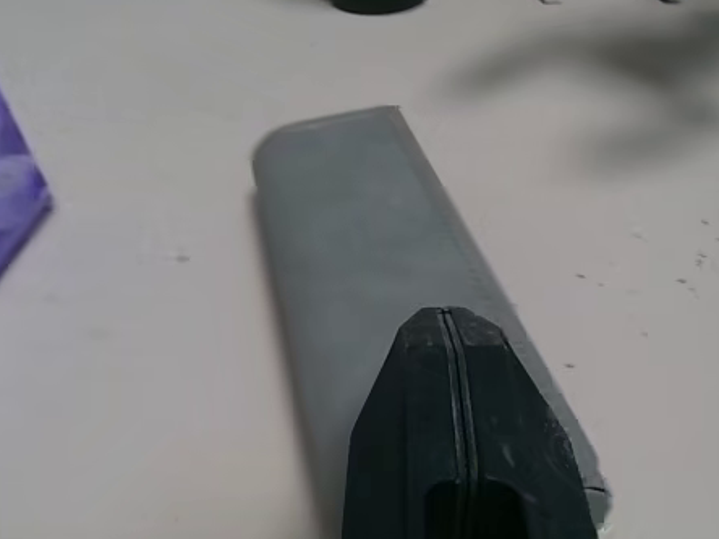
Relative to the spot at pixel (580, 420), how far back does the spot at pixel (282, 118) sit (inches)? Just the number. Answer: 5.0
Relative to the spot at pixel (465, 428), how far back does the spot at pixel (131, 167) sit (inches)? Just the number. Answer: 7.2
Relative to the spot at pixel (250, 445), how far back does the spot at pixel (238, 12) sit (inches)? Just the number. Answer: 8.8
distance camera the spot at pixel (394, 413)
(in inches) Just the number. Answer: 3.5
